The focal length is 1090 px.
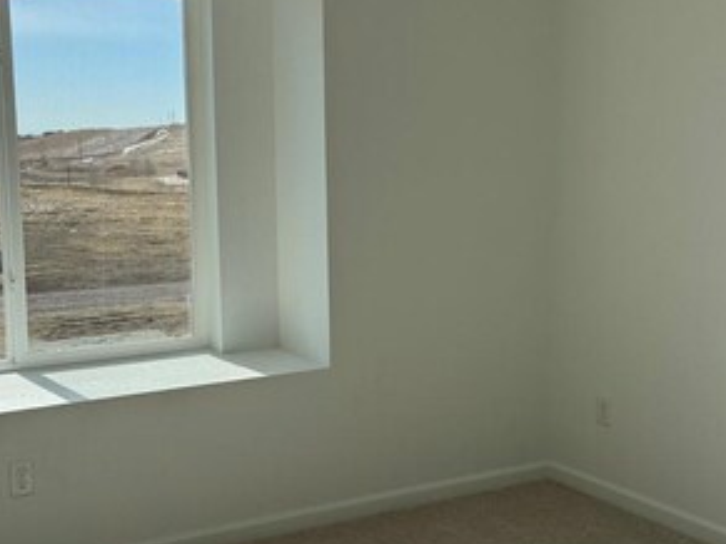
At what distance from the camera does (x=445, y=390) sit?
173 inches

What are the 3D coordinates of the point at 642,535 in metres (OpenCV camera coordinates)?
(1.02, 0.96, 4.01)

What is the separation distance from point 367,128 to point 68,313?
53.0 inches

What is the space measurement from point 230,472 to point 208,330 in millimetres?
707

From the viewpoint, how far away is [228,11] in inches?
168

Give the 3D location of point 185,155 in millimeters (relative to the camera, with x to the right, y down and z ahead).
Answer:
(-708, -464, 4338)

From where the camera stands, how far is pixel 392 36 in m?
4.11

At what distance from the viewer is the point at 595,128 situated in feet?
14.1

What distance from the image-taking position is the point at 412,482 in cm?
436

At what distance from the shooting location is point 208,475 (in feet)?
12.8

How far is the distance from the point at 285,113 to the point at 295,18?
1.24 feet

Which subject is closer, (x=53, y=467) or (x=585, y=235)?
(x=53, y=467)

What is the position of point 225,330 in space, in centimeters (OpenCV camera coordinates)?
(-55, 24, 439)

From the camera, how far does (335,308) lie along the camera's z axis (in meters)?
4.11

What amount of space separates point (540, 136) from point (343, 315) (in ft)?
3.74

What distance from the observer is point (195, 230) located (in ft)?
14.4

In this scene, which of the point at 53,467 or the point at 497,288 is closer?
the point at 53,467

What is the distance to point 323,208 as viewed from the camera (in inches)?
160

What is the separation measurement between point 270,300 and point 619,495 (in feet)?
5.25

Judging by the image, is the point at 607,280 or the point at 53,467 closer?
the point at 53,467

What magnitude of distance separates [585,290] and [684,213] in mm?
643
